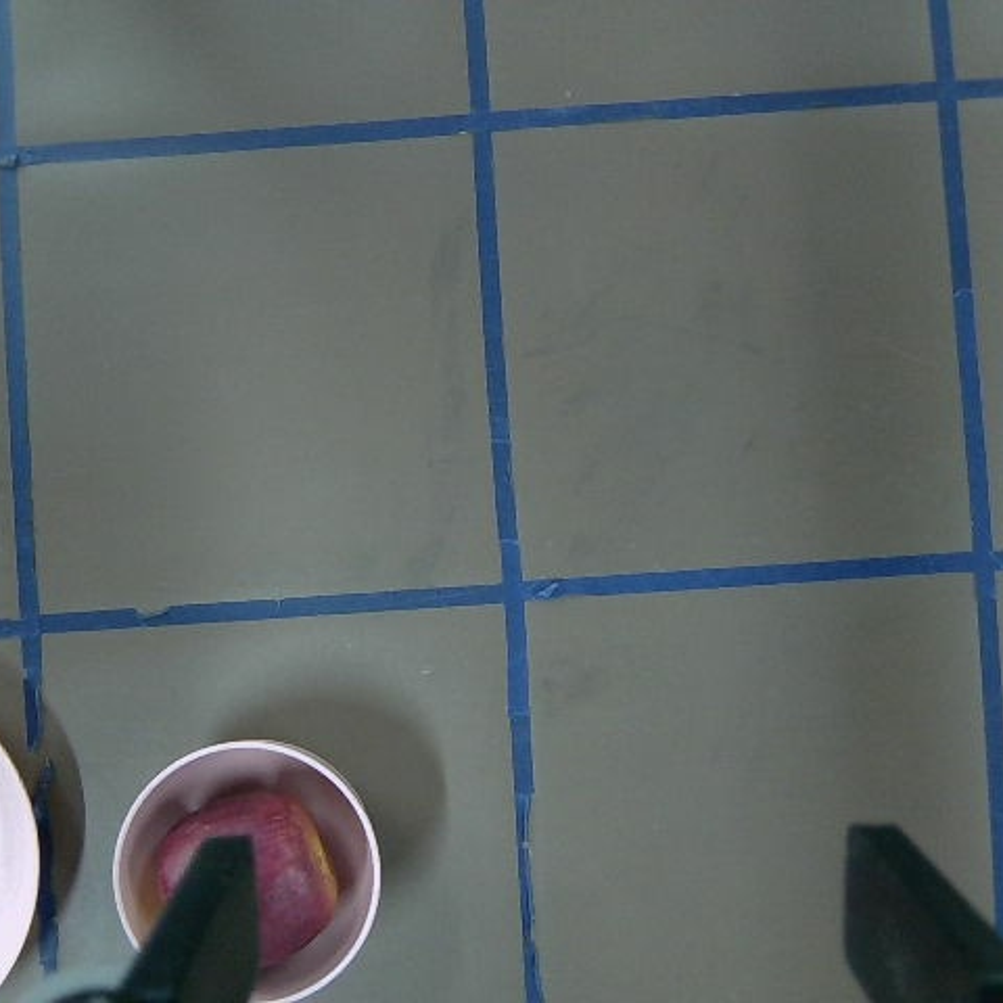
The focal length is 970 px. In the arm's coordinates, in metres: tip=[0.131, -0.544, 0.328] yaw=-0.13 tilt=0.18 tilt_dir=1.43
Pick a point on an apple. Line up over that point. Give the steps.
Apple: at (293, 872)
Where the gripper would land: (503, 668)
Gap right in the picture ≈ -0.095 m
Gap up in the picture ≈ -0.081 m
Picture right, in the arm's axes = (cos(yaw), sin(yaw)) = (cos(-0.13), sin(-0.13)) = (0.992, -0.130)
Picture up, in the arm's axes = (-sin(yaw), cos(yaw)) = (0.130, 0.992)
Move = gap right * picture right + gap up * picture up = -0.095 * (0.992, -0.130) + (-0.081) * (0.130, 0.992) = (-0.105, -0.068) m
Goal = tip + move = (0.131, -0.544) + (-0.105, -0.068) = (0.026, -0.612) m
Length of the move = sqrt((-0.105)^2 + (-0.068)^2) = 0.125 m
Lined up before the move (within 0.02 m)? 0.125 >= 0.02, so no
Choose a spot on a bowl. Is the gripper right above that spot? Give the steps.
Bowl: at (224, 767)
Where the gripper would land: (503, 668)
Gap right in the picture ≈ -0.136 m
Gap up in the picture ≈ -0.043 m
Picture right, in the arm's axes = (cos(yaw), sin(yaw)) = (cos(-0.13), sin(-0.13)) = (0.992, -0.130)
Picture up, in the arm's axes = (-sin(yaw), cos(yaw)) = (0.130, 0.992)
Move = gap right * picture right + gap up * picture up = -0.136 * (0.992, -0.130) + (-0.043) * (0.130, 0.992) = (-0.141, -0.025) m
Goal = tip + move = (0.131, -0.544) + (-0.141, -0.025) = (-0.010, -0.569) m
Length of the move = sqrt((-0.141)^2 + (-0.025)^2) = 0.143 m
Lined up (within 0.02 m)? 0.143 >= 0.02, so no
